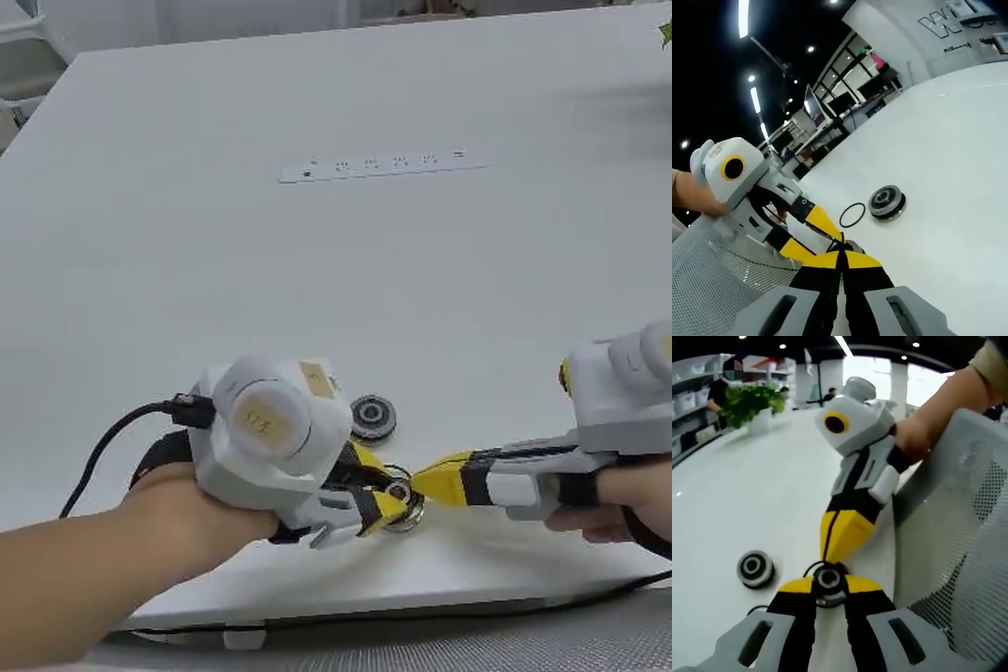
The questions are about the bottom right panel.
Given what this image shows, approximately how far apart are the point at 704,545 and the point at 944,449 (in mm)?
379

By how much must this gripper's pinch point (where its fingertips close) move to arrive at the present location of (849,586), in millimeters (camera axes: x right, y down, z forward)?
(14, -7, -26)

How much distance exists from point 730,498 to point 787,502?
5.13 inches

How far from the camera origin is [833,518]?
136 millimetres

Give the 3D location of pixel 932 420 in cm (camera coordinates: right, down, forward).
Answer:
(13.1, -11.5, 15.2)

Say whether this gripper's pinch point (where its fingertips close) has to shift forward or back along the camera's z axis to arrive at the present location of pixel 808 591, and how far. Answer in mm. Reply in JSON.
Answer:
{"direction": "back", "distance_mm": 33}

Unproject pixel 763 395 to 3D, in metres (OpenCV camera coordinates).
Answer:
(-0.329, -0.502, 0.476)

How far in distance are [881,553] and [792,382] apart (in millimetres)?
4626

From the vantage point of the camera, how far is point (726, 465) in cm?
35.8

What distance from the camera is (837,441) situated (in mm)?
162

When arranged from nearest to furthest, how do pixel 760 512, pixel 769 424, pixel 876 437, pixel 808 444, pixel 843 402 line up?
pixel 843 402, pixel 876 437, pixel 760 512, pixel 808 444, pixel 769 424

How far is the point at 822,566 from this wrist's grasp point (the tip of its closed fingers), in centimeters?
1.9

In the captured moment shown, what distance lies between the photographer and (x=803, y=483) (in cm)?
26.7

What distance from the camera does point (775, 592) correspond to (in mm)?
122

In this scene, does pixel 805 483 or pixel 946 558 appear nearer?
pixel 946 558

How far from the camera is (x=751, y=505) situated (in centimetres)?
21.9

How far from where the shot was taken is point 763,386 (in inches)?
18.78

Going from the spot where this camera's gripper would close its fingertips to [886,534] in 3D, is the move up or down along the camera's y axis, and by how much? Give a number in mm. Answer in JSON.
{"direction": "up", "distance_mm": 23}

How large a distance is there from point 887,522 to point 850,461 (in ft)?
0.32

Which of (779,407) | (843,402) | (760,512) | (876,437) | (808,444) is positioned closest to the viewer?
(843,402)

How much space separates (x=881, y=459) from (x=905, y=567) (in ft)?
0.48

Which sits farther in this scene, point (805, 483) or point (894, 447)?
point (805, 483)

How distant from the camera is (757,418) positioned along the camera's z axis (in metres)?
0.56

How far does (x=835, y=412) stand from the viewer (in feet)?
0.42

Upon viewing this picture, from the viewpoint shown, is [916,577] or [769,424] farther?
[769,424]

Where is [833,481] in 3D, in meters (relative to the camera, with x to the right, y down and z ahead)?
(-0.012, -0.042, 0.272)
